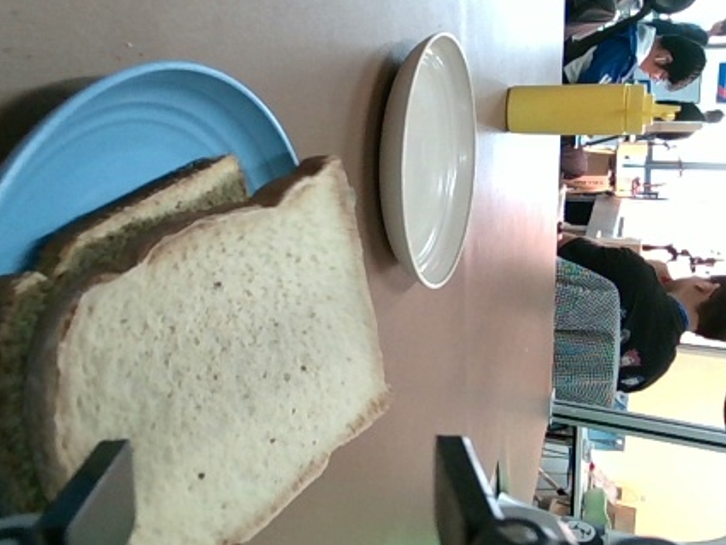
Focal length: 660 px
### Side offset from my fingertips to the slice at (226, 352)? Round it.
2 cm to the left

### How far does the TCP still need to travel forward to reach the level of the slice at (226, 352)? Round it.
6 cm

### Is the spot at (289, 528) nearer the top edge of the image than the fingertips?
no

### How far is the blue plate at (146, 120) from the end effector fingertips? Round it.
14 cm

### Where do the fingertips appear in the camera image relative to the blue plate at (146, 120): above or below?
below

